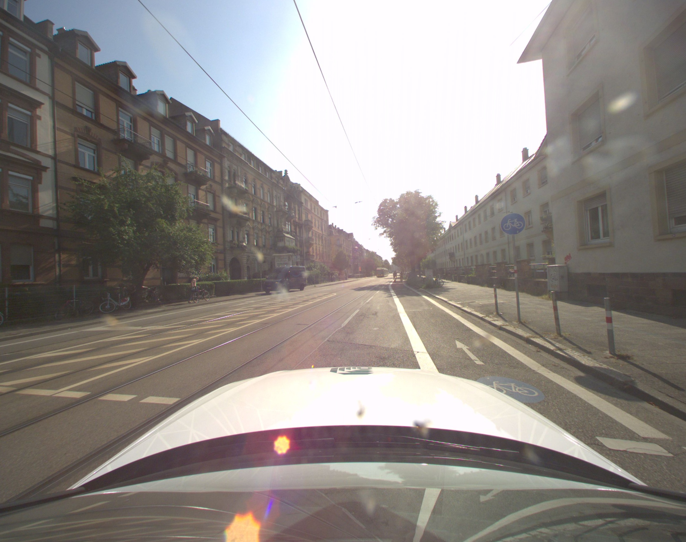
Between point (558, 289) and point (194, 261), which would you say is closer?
point (558, 289)

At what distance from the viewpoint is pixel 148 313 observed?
12920 millimetres

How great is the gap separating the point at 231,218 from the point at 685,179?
32.9m

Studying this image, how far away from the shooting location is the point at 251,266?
116 feet

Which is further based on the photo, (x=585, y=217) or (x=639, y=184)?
(x=585, y=217)

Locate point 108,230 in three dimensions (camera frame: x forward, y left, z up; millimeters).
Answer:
(13226, 12345, 2002)

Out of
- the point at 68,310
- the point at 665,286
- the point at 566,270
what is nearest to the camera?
the point at 665,286

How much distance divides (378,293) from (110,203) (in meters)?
17.0

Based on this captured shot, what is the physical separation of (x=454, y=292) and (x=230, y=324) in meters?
12.8

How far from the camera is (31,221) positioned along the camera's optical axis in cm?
1420

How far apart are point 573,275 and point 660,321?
3945 millimetres

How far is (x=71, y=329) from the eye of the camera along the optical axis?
9.21 m

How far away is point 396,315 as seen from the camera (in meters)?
8.81

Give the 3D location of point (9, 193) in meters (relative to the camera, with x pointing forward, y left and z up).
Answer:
(13.47, 17.73, 3.92)

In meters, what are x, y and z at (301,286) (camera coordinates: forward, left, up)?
(27.93, 5.06, -1.86)

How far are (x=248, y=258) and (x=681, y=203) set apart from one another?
118ft

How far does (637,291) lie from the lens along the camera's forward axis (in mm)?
6758

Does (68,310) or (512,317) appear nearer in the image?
(512,317)

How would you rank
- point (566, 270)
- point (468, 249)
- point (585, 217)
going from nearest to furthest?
point (585, 217)
point (566, 270)
point (468, 249)

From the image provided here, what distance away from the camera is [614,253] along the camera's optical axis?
7.47 m

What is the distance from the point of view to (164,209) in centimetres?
1715

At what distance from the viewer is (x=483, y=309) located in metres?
9.05

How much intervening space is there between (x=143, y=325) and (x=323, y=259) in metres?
59.8
